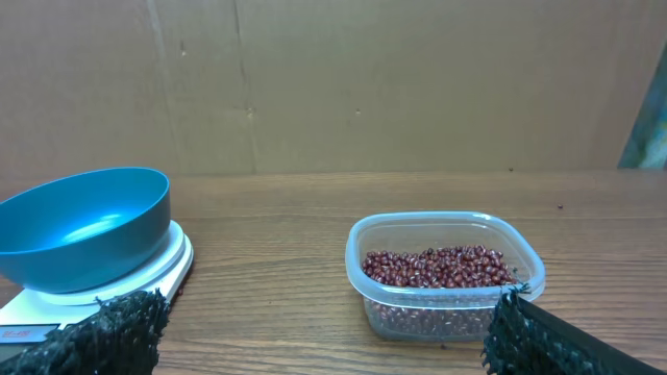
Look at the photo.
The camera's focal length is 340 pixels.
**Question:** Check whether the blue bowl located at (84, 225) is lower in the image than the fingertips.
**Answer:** no

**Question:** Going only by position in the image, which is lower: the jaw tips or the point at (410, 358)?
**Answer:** the point at (410, 358)

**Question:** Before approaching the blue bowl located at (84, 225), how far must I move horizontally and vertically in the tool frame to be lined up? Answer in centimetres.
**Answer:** 29.4 to the left / 13.7 down

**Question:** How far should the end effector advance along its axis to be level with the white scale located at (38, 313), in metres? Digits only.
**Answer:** 0.161

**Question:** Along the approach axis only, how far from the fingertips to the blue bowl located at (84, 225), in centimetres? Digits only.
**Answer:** 26.9

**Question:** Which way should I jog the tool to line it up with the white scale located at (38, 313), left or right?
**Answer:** left

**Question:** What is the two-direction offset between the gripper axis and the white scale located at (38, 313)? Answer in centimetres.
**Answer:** 27.3 to the left / 16.6 down

